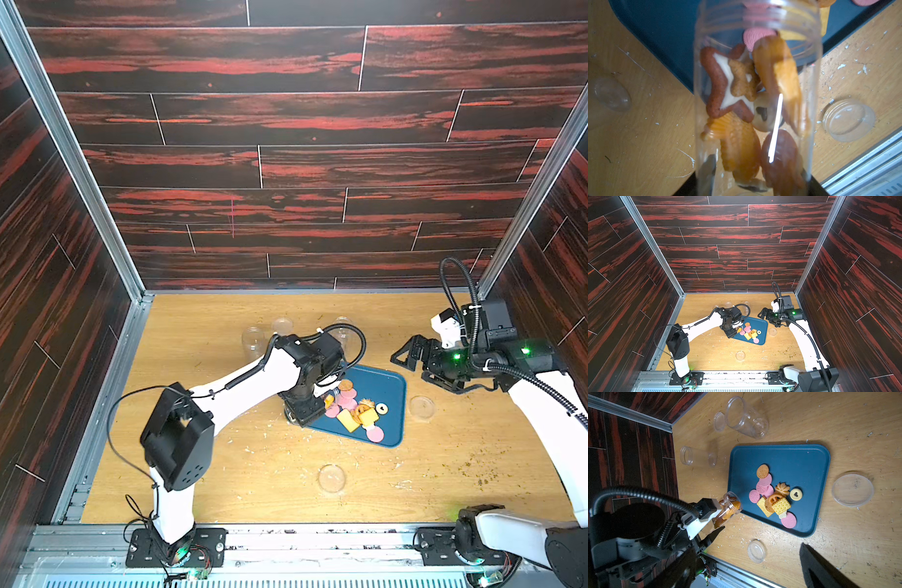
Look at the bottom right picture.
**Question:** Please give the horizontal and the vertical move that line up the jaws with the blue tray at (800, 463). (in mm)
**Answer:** Right 136 millimeters; up 17 millimeters.

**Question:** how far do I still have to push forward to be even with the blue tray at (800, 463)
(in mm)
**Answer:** 220 millimeters.

